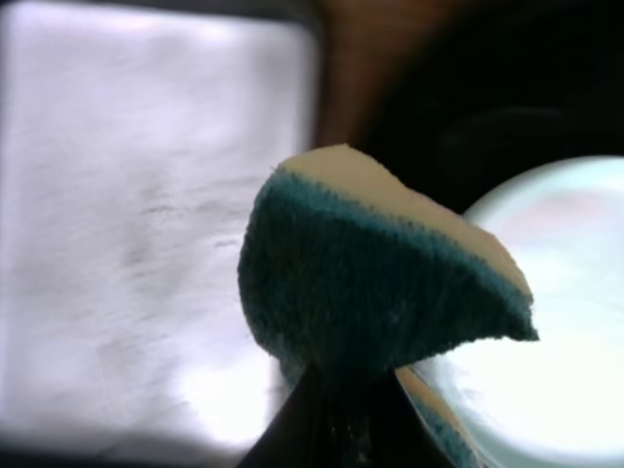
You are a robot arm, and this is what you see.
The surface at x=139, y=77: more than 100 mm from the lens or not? yep
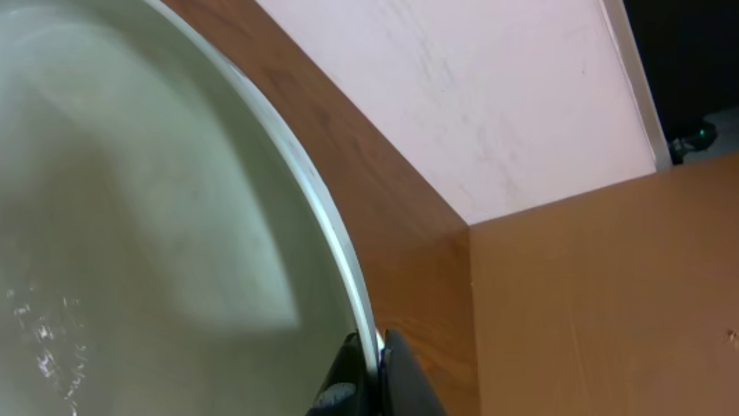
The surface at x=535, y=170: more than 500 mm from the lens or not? yep
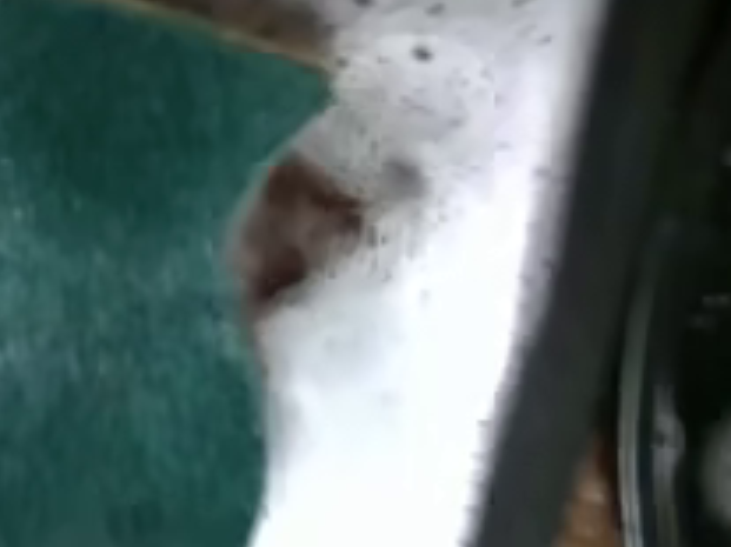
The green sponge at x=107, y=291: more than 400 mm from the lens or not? nope
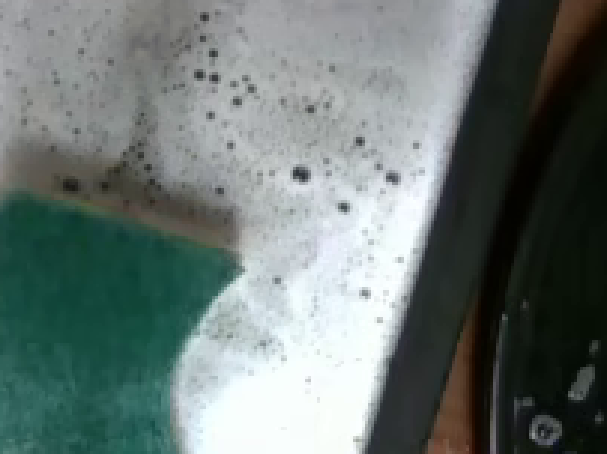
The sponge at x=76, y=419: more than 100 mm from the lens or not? yep
